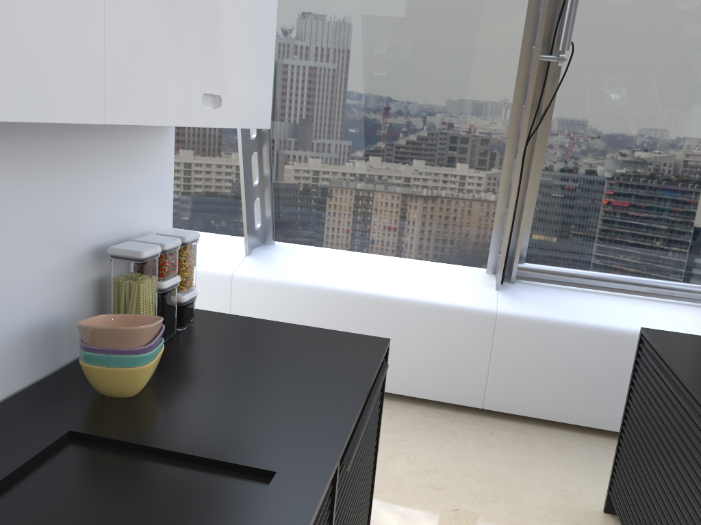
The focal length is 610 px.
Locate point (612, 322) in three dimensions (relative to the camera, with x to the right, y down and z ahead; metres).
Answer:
(1.40, 0.32, 3.24)

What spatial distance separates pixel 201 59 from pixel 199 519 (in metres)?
1.03

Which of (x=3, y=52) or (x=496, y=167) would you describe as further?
(x=496, y=167)

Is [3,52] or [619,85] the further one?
[619,85]

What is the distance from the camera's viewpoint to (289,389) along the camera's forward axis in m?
1.62

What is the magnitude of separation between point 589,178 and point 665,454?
177 cm

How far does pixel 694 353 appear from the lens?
2219mm

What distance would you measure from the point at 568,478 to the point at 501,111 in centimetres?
192

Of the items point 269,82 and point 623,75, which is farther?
point 623,75

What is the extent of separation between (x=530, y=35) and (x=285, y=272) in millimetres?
1858

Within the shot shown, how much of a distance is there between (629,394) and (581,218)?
127 cm

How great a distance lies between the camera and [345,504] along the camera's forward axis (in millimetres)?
1565

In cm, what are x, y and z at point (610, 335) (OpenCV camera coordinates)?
(137, 39, 321)

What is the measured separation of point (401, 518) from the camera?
98.3 inches

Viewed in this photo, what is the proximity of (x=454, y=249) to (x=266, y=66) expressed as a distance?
2142 millimetres

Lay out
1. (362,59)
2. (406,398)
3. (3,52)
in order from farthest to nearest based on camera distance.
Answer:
(406,398) → (362,59) → (3,52)

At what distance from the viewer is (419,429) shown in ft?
10.7

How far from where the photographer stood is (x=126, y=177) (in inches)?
72.2

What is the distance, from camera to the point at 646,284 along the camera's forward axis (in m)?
3.45

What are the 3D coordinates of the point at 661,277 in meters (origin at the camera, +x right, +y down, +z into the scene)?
(1.82, 0.09, 3.56)

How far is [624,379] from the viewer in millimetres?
3241

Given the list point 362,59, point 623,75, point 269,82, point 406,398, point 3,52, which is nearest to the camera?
point 3,52

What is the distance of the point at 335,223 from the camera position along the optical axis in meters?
3.88
